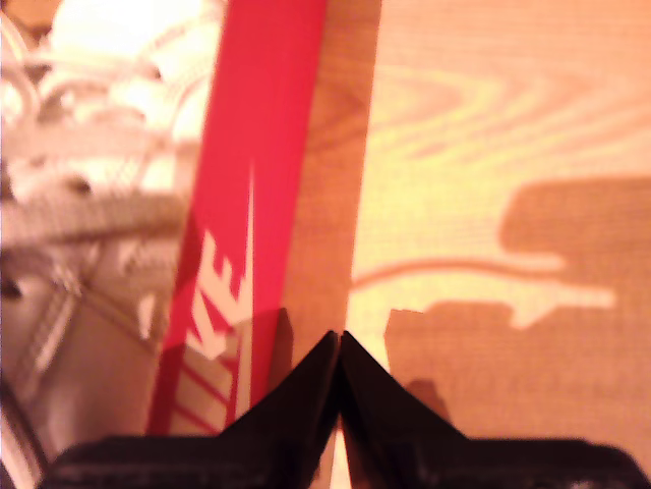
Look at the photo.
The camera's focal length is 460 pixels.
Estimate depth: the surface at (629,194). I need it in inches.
About 6.5 in

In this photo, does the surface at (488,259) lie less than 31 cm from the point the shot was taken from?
Yes

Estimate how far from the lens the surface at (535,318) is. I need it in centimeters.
About 16.3 cm

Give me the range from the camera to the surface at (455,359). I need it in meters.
About 0.165 m

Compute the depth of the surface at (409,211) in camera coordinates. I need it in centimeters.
About 18.2 cm

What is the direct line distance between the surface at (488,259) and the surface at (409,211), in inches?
About 1.4 in

